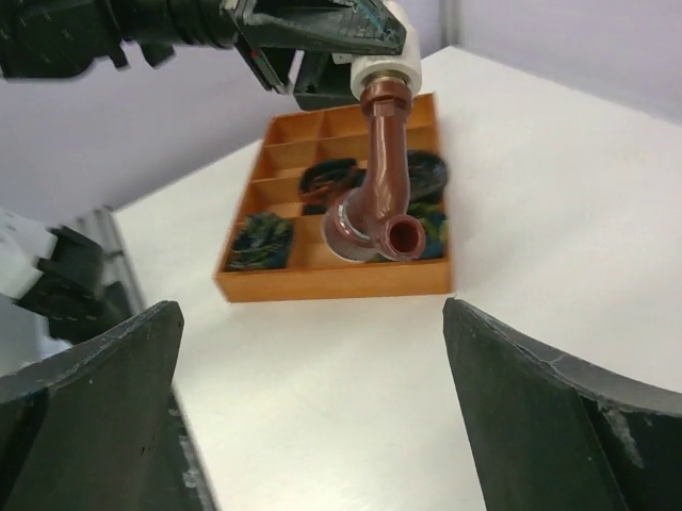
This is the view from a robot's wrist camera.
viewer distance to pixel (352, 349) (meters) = 0.47
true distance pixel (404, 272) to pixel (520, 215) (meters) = 0.17
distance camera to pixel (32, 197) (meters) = 0.69
